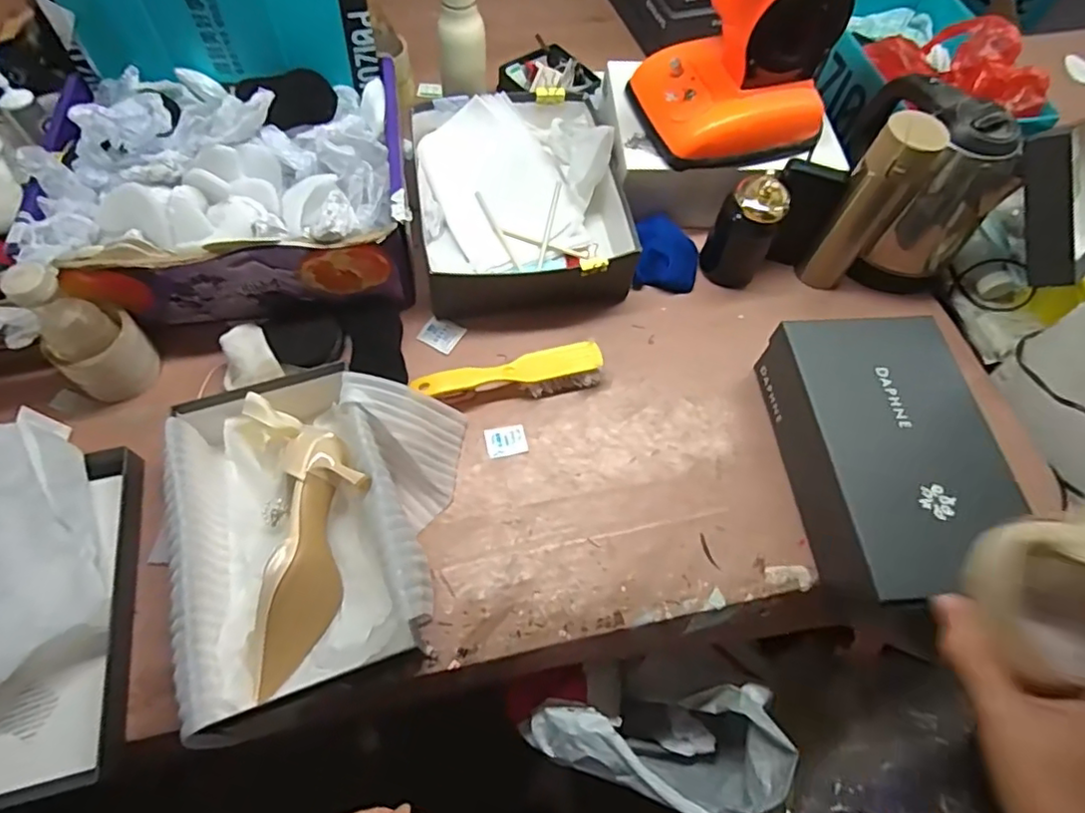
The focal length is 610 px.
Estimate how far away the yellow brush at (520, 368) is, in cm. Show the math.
Edge pixels: (418, 391), (602, 352)
Actual size across the view: about 22.1 cm
Apparent size = sqrt((602 - 418)^2 + (391 - 352)^2) = 188 px
Depth = focal length * actual size / apparent size = 610 * 22.1 / 188 = 71.7 cm
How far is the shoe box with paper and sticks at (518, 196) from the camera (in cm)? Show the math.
Edge pixels: (417, 218), (632, 218)
Actual size across the view: about 28.5 cm
Apparent size = 632 - 417 = 215 px
Depth = focal length * actual size / apparent size = 610 * 28.5 / 215 = 80.9 cm
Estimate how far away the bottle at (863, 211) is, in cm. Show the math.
Edge pixels: (929, 114), (809, 286)
Actual size across the view: about 25.7 cm
Apparent size = sqrt((929 - 809)^2 + (286 - 114)^2) = 210 px
Depth = focal length * actual size / apparent size = 610 * 25.7 / 210 = 74.7 cm
